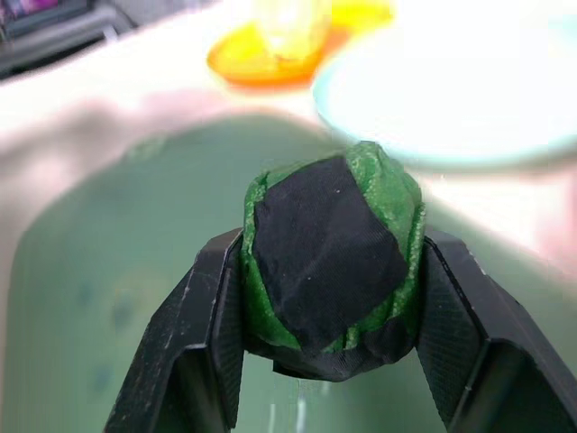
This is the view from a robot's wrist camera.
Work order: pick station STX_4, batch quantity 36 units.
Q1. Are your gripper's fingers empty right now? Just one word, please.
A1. No

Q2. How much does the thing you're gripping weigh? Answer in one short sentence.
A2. I can't tell its weight from a photo.

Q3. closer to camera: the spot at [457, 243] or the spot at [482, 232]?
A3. the spot at [457, 243]

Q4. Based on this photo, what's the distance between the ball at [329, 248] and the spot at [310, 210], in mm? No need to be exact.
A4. 10 mm

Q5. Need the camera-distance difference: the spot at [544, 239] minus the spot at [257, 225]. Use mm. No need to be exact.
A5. 74 mm

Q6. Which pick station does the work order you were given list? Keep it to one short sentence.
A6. The work order lists pick station STX_4.

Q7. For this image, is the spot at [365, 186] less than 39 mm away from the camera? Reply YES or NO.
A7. NO

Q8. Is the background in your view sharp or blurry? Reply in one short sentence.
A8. The background is blurry.

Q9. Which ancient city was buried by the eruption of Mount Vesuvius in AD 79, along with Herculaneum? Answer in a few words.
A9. Pompeii, in Roman Italy

